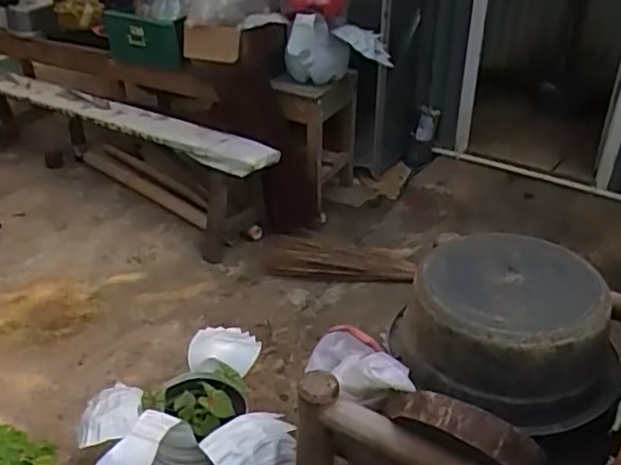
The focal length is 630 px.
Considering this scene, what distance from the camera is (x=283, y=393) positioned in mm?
1726

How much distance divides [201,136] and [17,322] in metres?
0.873

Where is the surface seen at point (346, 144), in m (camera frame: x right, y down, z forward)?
(0.142, -0.352, 2.504)

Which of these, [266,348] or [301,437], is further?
[266,348]

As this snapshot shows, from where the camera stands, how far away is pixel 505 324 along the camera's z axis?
1017mm

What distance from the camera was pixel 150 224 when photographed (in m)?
2.427

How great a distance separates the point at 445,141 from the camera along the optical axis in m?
2.836

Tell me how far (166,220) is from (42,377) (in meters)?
0.805

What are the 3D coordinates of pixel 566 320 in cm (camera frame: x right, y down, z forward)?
(41.4, 14.3, 101.7)

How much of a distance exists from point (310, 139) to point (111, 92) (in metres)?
0.848

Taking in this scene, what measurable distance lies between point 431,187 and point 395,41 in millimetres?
652

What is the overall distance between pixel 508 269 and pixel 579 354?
19.5 centimetres

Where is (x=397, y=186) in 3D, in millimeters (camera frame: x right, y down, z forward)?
(377, -197, 2712)

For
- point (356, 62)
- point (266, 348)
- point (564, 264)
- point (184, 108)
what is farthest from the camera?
point (184, 108)

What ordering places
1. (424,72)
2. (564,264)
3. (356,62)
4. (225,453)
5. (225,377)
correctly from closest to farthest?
(564,264) → (225,453) → (225,377) → (356,62) → (424,72)

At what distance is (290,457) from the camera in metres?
1.307

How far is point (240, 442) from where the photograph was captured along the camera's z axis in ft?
4.172

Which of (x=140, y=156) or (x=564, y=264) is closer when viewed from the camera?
(x=564, y=264)

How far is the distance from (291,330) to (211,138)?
2.294ft

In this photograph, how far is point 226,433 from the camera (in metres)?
1.286

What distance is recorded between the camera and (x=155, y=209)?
2517 millimetres

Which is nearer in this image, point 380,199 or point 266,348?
point 266,348

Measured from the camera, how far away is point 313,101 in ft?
7.170
